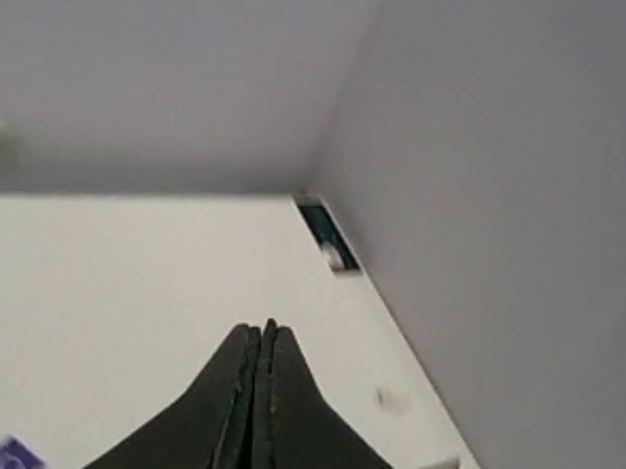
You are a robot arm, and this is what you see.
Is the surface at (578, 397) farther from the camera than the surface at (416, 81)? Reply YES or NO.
NO
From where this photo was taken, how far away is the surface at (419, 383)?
around 74.1 cm
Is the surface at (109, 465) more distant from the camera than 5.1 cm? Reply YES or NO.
YES
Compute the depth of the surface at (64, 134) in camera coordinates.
around 77.3 cm
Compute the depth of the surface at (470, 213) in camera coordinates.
around 70.7 cm
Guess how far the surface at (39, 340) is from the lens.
around 63.2 cm
